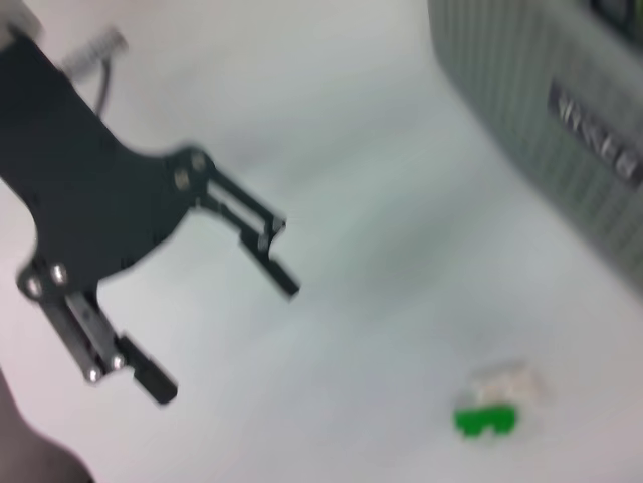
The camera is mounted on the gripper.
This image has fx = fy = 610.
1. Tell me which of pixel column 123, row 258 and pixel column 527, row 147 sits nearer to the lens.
Pixel column 123, row 258.
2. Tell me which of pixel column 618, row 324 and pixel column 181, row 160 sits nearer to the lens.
Pixel column 181, row 160.
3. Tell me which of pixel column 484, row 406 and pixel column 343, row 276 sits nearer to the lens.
Pixel column 484, row 406.
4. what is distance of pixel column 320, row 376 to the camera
About 347mm.
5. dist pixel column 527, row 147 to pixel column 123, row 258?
About 218mm.
